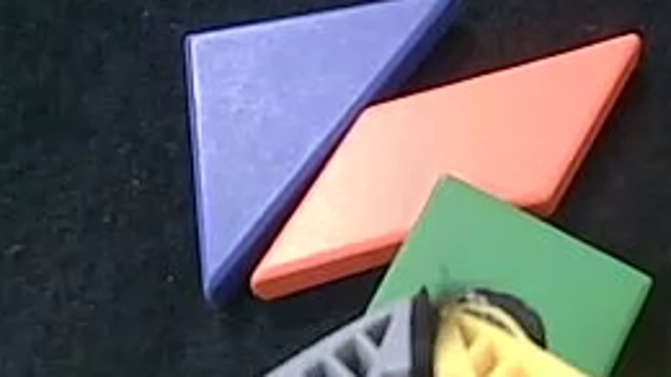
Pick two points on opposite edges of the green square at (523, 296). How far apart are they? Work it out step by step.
True size: about 3.4 cm
Endpoints: (405, 240), (622, 343)
Size in pixels = sqrt((622 - 405)^2 + (343 - 240)^2) = 240 px
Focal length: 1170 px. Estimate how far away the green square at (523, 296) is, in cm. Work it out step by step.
Distance from the camera = focal length * true size / size in pixels = 1170 * 3.4 / 240 = 16.6 cm
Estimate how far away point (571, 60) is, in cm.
19.1
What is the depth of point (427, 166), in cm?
18.3
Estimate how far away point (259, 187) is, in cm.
18.2
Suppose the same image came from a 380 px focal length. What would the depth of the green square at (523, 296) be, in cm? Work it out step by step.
Distance from the camera = focal length * true size / size in pixels = 380 * 3.4 / 240 = 5.4 cm
